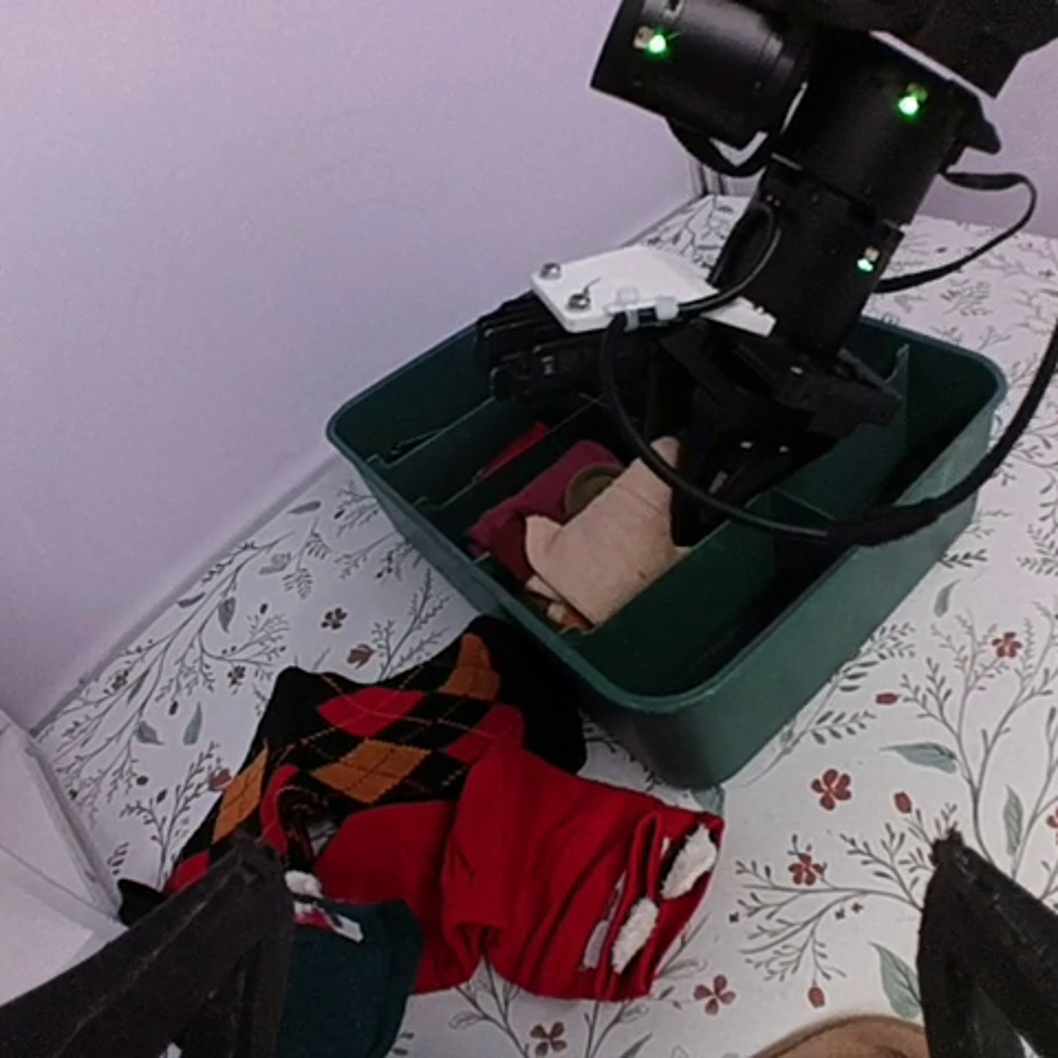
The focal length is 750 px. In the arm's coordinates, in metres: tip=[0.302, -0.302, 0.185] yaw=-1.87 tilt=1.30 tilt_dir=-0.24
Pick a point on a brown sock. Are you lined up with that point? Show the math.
Brown sock: pixel (849, 1030)
Where the gripper would land if it went straight down: (721, 1054)
Error right in the picture ≈ 0.044 m
Error up in the picture ≈ 0.001 m
Picture right, in the arm's axes = (cos(yaw), sin(yaw)) = (cos(-1.87), sin(-1.87)) = (-0.295, -0.956)
Picture up, in the arm's axes = (-sin(yaw), cos(yaw)) = (0.956, -0.295)
Move = error right × picture right + error up × picture up = 0.044 × (-0.295, -0.956) + 0.001 × (0.956, -0.295) = (-0.012, -0.042) m
Target = tip + move = (0.302, -0.302) + (-0.012, -0.042) = (0.290, -0.344) m
Distance to move = √((-0.012)² + (-0.042)²) = 0.044 m
Lined up (within 0.02 m)? 0.044 ≥ 0.02, so no
